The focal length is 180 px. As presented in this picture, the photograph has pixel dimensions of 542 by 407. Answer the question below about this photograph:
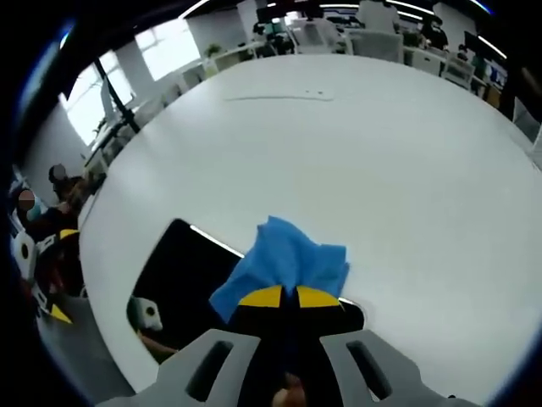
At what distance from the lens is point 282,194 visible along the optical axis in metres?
0.187

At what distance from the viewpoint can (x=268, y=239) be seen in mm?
127

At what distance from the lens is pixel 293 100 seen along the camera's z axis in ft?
1.025

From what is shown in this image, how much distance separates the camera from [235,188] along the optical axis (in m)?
0.206

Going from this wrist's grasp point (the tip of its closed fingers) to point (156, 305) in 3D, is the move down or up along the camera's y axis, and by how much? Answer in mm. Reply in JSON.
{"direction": "down", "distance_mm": 50}

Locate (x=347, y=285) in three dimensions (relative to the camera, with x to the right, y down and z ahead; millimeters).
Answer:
(53, 61, 125)

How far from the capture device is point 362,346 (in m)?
0.050

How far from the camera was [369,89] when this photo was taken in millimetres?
304

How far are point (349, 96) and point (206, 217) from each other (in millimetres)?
338

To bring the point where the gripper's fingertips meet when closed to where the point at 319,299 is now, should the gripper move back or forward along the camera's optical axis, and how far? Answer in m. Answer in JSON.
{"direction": "back", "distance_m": 0.038}

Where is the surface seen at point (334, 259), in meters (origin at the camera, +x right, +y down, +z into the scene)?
(0.037, 0.035, 0.114)

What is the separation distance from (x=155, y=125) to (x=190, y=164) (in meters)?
0.450

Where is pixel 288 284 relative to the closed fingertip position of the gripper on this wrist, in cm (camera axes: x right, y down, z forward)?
(-0.6, -0.6, -1.9)

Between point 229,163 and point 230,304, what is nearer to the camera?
point 230,304

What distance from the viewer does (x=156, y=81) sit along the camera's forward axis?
2.781 m

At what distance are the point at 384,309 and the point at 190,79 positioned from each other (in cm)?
473.7

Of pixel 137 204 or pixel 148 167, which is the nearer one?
pixel 137 204

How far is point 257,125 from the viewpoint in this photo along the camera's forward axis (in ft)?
0.909

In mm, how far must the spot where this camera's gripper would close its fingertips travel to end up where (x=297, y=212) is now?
67

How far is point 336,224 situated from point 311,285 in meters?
0.068

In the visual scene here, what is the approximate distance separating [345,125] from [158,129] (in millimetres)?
555

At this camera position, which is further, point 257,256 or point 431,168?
point 431,168

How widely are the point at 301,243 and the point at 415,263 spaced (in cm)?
10.5

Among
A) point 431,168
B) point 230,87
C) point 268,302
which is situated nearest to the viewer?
point 268,302

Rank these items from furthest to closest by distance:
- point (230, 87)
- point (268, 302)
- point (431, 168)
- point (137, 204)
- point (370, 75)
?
1. point (230, 87)
2. point (370, 75)
3. point (137, 204)
4. point (431, 168)
5. point (268, 302)

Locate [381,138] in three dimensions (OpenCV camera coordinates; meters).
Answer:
(0.139, -0.096, 0.206)

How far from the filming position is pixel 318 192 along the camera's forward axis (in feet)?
0.589
